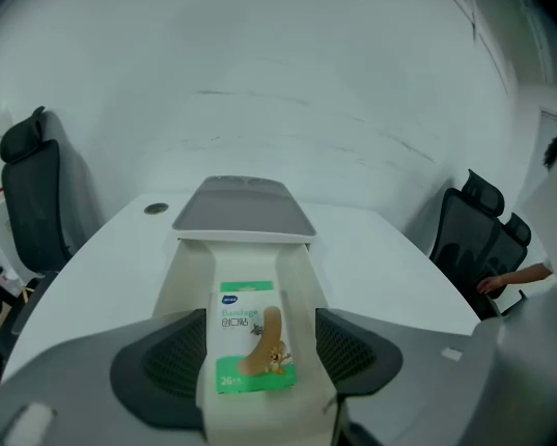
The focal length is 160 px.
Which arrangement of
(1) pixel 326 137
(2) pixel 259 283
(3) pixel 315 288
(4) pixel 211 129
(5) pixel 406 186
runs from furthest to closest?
(5) pixel 406 186
(1) pixel 326 137
(4) pixel 211 129
(2) pixel 259 283
(3) pixel 315 288

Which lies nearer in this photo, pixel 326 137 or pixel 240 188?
pixel 240 188

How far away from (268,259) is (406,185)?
75.9 cm

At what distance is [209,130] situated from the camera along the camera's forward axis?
394mm

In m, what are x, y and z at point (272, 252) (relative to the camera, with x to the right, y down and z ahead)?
(-0.010, 0.049, 0.255)

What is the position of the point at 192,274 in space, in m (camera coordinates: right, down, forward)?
(-0.119, 0.070, 0.190)

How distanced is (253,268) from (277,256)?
44mm

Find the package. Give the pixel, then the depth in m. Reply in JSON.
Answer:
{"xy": [252, 336], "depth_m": 0.129}

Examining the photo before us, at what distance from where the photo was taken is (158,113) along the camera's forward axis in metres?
0.33

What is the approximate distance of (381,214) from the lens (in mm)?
680

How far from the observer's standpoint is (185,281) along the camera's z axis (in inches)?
6.66

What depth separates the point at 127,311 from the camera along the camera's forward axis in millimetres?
138

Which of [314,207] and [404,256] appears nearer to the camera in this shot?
[404,256]

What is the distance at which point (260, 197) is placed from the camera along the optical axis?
0.973 ft

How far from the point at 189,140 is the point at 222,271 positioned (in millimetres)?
402

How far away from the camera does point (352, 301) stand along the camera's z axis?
0.23 meters

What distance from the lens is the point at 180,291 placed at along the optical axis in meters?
0.15

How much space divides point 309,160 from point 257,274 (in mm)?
414
